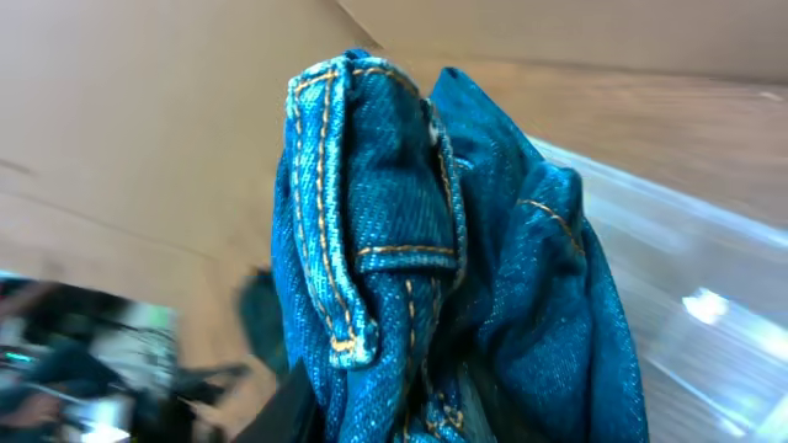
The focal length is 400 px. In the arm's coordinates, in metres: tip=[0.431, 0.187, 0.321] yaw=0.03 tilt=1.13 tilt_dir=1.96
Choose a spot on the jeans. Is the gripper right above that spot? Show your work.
Jeans: at (414, 241)
Going straight down, the gripper lands at: (389, 366)
Offset right in the image ~ 0.026 m
Offset up in the image ~ 0.011 m
Image right, in the arm's axes = (cos(yaw), sin(yaw)) = (cos(0.03), sin(0.03)) = (1.000, 0.030)
Image up, in the arm's axes = (-sin(yaw), cos(yaw)) = (-0.030, 1.000)
Move = offset right * image right + offset up * image up = 0.026 * (1.000, 0.030) + 0.011 * (-0.030, 1.000) = (0.026, 0.012) m
Goal = tip + move = (0.431, 0.187) + (0.026, 0.012) = (0.457, 0.199) m
Length of the move = sqrt(0.026**2 + 0.012**2) = 0.029 m
Lined up (within 0.02 m)? 0.029 >= 0.02, so no
